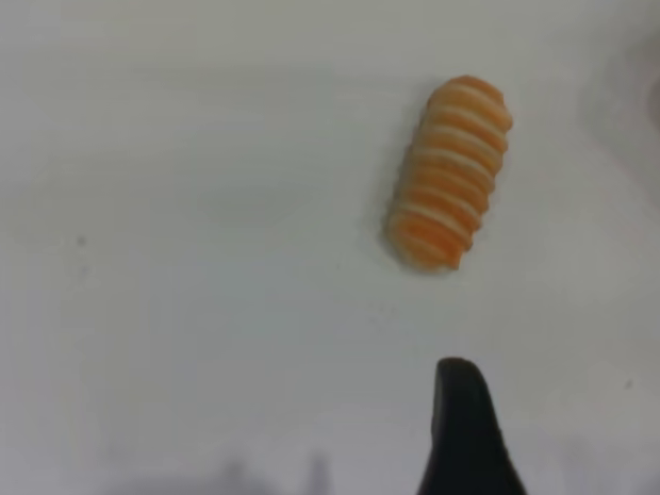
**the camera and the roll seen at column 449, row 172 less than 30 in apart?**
Yes.

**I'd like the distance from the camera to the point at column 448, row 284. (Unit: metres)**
0.405 m.

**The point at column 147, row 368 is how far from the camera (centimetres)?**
36.9 cm.

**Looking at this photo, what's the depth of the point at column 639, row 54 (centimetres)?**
48.1 cm.

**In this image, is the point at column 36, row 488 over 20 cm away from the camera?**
Yes.

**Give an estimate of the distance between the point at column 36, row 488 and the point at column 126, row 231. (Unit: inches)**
5.9 in.

